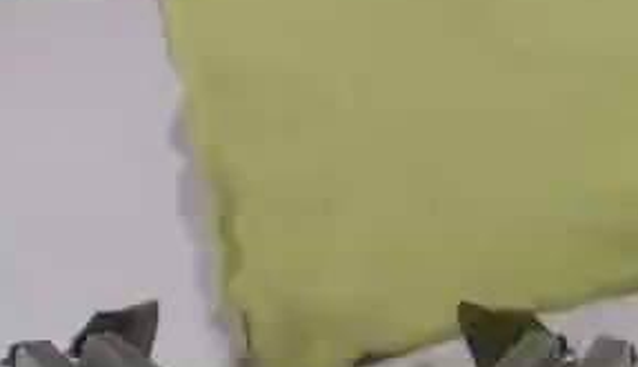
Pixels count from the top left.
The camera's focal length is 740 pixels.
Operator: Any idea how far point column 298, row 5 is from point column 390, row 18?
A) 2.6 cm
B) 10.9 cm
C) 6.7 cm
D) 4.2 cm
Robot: C
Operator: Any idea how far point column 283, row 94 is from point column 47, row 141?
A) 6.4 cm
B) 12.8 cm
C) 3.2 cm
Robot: B
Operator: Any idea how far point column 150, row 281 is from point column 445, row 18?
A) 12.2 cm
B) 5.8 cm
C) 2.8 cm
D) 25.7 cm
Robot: D
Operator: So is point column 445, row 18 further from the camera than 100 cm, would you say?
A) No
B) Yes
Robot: A
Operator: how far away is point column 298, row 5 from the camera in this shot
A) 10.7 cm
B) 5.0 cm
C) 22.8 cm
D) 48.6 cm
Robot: D
